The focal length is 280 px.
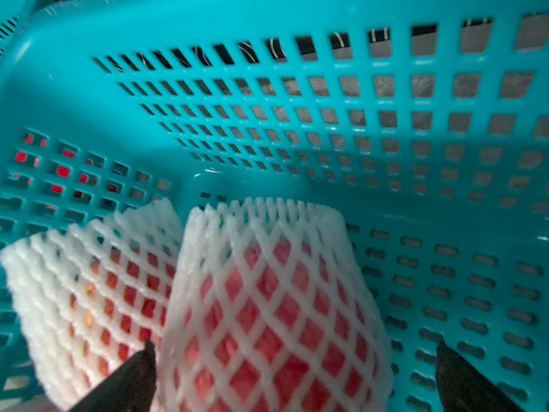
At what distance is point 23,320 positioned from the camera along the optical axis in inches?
4.86

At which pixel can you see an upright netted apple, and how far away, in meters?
(272, 323), 0.083 meters

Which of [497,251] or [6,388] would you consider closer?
[497,251]

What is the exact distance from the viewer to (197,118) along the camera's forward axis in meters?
0.140

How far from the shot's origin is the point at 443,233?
0.125m

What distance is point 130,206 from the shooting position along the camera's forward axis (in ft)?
0.619

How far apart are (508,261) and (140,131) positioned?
0.198 metres

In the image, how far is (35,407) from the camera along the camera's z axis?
13.4 centimetres

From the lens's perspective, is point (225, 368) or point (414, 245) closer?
point (225, 368)

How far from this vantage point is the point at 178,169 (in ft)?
0.660

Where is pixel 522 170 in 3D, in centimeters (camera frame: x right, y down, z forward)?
(8.1, -1.1, 8.6)

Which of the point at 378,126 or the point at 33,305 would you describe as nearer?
the point at 378,126

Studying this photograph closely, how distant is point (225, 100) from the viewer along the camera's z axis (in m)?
0.119

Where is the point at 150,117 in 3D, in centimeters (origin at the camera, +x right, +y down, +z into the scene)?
(-6.7, -4.5, 16.3)

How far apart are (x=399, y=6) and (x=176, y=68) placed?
0.276 ft

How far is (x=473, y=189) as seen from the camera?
4.10 inches

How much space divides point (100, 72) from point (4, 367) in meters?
0.148
